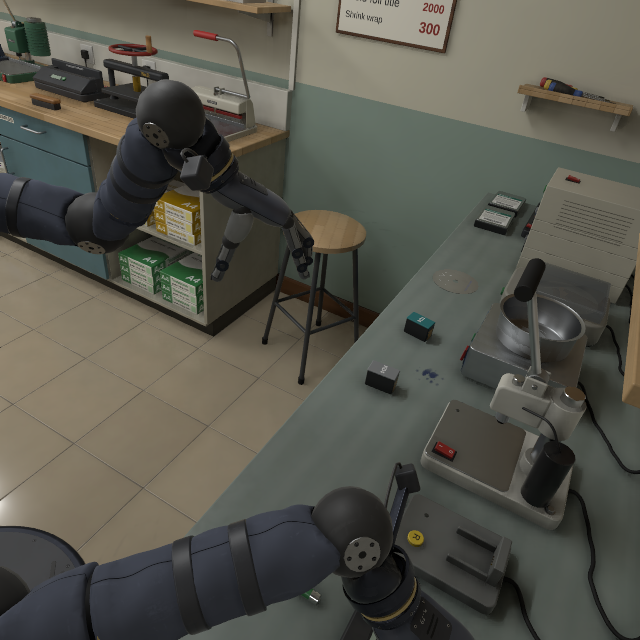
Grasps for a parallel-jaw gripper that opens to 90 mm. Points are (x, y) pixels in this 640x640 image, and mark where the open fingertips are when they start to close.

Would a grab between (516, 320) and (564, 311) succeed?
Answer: No

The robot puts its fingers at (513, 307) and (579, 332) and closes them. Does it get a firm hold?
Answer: Yes

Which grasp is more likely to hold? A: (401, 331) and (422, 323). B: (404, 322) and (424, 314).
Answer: A

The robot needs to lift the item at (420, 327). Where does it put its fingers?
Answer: [[401, 324], [435, 338]]

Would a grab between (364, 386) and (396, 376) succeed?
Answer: Yes

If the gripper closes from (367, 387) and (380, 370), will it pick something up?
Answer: Yes

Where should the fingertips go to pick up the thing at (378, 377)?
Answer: [[363, 374], [399, 387]]

